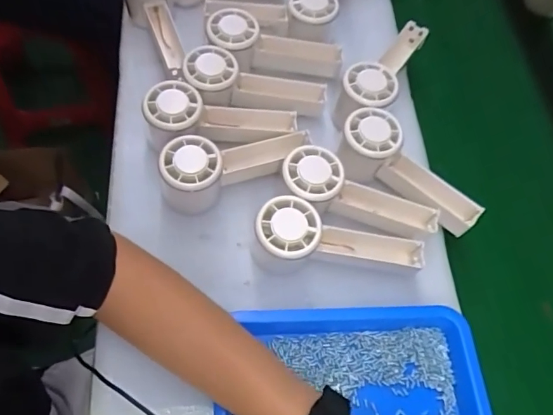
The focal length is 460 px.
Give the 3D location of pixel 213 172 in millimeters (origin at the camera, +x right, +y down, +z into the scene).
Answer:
(-57, -31, 413)

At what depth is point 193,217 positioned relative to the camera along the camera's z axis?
45.2cm

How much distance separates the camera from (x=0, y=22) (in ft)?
3.048

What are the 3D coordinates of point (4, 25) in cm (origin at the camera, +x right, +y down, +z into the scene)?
(-56.7, -38.0, 93.0)

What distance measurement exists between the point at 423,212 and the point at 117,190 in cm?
30.1

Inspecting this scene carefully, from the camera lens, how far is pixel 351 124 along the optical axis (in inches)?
17.92

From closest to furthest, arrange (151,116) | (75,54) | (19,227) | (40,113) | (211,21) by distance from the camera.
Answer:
(19,227)
(151,116)
(211,21)
(75,54)
(40,113)

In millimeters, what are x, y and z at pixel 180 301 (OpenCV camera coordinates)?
(-73, 72, 349)

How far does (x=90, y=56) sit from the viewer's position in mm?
969

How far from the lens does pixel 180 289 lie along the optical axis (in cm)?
35.7

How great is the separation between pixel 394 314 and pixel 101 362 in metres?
0.252

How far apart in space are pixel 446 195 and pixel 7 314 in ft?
1.256

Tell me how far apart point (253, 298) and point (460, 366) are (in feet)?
0.617

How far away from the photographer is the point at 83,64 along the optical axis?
3.331ft

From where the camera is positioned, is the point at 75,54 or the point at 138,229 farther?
the point at 75,54

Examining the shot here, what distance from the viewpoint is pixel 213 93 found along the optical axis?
18.11 inches

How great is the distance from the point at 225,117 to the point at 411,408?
0.317 meters

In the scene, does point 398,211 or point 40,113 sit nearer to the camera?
point 398,211

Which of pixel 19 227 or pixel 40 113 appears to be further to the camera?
pixel 40 113

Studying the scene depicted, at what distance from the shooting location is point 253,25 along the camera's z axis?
0.491 m

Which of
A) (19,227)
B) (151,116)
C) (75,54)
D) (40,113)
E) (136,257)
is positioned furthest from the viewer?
(40,113)

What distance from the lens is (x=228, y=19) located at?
489 mm

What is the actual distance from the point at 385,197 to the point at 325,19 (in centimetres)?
21.4
